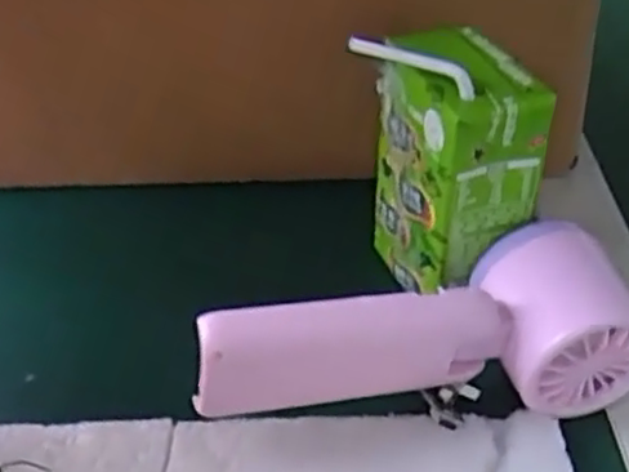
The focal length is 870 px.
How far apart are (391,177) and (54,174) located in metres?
0.173

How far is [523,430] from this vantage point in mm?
313

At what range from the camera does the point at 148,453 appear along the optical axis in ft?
1.047

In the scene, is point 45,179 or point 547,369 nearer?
point 547,369

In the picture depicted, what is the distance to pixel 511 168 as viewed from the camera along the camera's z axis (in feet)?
1.042

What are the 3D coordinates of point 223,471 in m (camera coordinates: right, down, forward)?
(-0.032, 0.082, 0.305)

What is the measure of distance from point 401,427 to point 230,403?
67mm

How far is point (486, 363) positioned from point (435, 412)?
0.092 ft

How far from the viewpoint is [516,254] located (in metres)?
0.325

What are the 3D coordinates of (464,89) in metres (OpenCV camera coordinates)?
(0.052, -0.051, 0.301)

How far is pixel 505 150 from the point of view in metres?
0.312

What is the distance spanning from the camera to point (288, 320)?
0.285 m

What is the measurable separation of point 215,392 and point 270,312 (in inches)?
1.30

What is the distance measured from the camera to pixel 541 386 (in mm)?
308

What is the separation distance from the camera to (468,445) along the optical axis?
0.307 metres

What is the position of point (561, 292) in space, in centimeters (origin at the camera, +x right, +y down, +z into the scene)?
(8.9, 2.0, 31.0)

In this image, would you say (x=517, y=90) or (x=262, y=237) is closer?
(x=517, y=90)

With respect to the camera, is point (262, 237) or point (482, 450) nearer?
point (482, 450)

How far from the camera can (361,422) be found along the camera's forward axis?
0.320 metres

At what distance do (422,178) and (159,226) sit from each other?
0.149 meters

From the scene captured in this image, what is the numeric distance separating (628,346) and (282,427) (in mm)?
128
